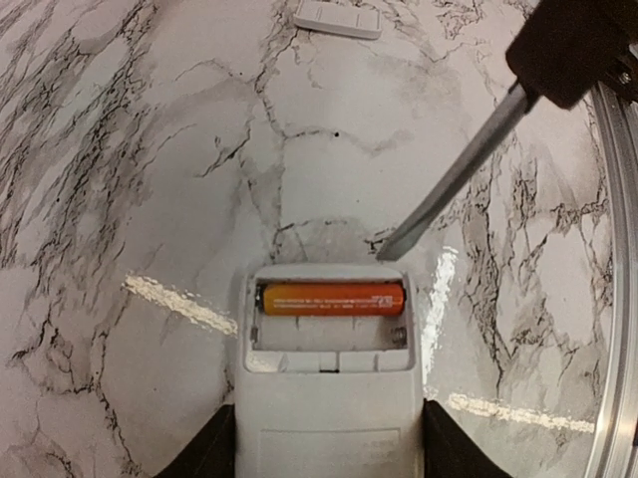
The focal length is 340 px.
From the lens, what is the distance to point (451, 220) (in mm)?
130

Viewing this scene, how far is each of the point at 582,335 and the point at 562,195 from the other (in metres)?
0.071

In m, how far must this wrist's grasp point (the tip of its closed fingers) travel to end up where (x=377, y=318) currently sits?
0.036

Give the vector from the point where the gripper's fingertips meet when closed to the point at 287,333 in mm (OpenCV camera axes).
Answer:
(-13, -27, 7)

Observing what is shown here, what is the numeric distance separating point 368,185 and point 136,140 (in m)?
0.102

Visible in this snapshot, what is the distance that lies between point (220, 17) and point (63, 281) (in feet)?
0.529

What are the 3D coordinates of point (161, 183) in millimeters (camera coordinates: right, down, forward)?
(-64, -25, 121)

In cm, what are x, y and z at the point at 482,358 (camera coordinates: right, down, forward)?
(5.9, 4.2, 11.3)

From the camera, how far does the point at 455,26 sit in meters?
0.179

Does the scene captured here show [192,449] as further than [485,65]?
No

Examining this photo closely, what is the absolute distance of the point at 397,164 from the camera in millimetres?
135

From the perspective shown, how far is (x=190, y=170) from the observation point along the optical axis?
0.124m

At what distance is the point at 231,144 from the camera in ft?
0.426

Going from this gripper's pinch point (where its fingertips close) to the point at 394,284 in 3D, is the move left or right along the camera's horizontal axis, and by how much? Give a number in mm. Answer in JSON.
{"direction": "right", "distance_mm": 20}

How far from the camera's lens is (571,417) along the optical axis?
107 millimetres

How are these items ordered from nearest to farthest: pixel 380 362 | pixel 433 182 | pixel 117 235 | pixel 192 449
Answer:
pixel 192 449 → pixel 380 362 → pixel 117 235 → pixel 433 182

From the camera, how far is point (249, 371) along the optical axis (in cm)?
8.8

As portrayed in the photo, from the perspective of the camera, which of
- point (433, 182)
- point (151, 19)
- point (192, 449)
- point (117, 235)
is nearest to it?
point (192, 449)

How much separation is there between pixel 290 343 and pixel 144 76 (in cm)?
14.6

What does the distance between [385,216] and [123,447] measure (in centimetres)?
13.0

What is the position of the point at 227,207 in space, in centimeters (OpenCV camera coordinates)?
(-3.6, -1.4, 12.1)

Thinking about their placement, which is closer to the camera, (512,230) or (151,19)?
(512,230)

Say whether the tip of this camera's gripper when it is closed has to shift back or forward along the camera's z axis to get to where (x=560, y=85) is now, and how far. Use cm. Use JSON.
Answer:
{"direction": "back", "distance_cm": 6.1}

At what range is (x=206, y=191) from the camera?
4.81 inches

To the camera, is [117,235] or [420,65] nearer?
[117,235]

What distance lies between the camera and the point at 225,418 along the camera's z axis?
8.0cm

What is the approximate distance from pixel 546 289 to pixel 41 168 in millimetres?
238
